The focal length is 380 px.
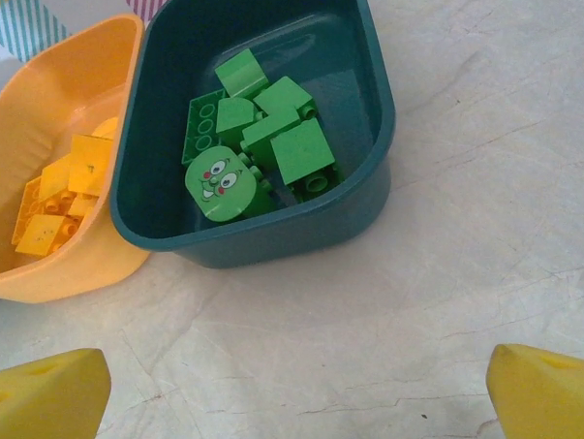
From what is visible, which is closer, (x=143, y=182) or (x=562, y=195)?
(x=562, y=195)

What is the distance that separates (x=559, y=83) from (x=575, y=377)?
21.3cm

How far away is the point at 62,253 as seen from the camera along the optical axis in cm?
21.4

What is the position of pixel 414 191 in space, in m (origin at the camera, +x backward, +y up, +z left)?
(-0.224, 0.016, -0.072)

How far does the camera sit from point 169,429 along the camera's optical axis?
21.1cm

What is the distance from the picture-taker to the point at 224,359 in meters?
0.219

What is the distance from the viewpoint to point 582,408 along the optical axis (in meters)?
0.064

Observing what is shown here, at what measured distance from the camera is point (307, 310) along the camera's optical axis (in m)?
0.214

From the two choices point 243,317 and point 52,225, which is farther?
point 52,225

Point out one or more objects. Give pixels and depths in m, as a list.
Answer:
- green tub (275, 243): 0.201 m

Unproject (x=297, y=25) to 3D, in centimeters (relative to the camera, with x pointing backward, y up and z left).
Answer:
(-32.8, 16.7, -0.5)

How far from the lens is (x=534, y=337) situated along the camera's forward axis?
0.553ft

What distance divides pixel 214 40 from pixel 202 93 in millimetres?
49

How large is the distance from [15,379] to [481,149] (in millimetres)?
232

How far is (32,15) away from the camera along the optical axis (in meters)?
0.453

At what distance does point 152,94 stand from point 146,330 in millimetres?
167

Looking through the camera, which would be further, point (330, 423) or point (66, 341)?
point (66, 341)

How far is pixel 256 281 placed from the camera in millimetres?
235
